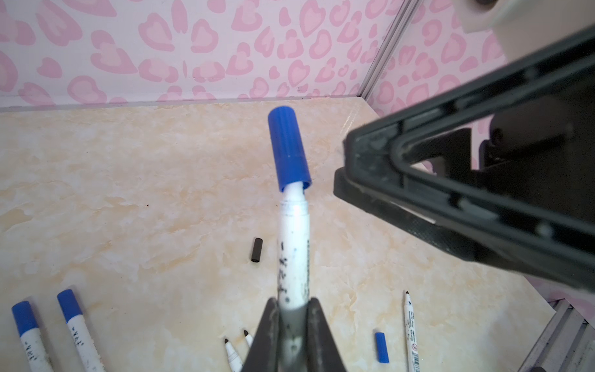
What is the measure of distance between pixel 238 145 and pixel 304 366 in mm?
448

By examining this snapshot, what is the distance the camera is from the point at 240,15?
472 millimetres

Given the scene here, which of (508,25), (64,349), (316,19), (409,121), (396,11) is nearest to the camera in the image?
(409,121)

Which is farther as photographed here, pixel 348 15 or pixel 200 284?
pixel 348 15

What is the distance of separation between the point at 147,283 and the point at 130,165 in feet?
0.675

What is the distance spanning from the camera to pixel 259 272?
0.341 metres

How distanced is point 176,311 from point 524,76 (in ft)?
1.177

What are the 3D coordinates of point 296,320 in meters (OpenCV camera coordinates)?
(0.000, 0.048, 0.083)

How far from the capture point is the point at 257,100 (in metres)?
0.622

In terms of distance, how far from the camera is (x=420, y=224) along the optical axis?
11.8 cm

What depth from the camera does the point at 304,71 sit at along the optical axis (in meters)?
0.649

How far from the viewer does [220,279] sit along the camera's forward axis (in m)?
0.318

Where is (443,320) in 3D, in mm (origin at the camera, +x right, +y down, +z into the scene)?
(251, 217, 384)

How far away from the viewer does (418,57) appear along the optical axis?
656 millimetres

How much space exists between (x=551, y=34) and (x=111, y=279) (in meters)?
0.433

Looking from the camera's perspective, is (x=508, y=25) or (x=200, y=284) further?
(x=200, y=284)

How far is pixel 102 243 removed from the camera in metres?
0.300

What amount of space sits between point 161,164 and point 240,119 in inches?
8.26

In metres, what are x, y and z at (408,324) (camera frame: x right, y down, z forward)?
(0.178, 0.208, 0.356)

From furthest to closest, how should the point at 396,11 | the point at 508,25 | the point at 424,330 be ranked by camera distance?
the point at 396,11 → the point at 424,330 → the point at 508,25

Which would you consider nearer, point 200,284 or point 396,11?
point 200,284

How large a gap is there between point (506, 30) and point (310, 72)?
0.612 meters

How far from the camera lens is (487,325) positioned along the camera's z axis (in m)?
0.403
